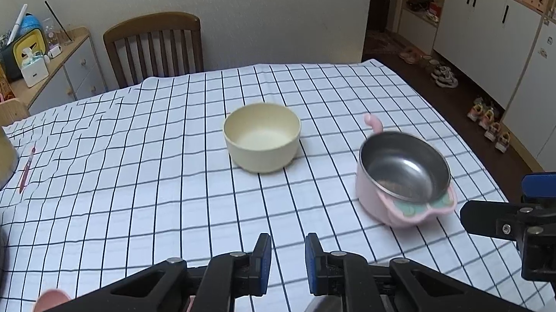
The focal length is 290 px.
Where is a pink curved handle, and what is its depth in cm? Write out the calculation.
Location: (371, 120)
Opposite edges: (365, 113), (382, 131)
Size in pixels = √((382 − 365)² + (131 − 113)²) = 25 px
Real size ≈ 3.5 cm
Distance = focal length × real size / size in pixels = 290 × 3.5 / 25 = 40.6 cm
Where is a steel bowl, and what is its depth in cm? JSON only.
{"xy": [401, 164], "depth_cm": 39.0}
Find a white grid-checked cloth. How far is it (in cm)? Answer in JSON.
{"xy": [134, 181], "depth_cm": 40.3}
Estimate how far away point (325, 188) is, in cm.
40.4
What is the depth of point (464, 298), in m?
0.062
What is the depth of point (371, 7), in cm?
265.9
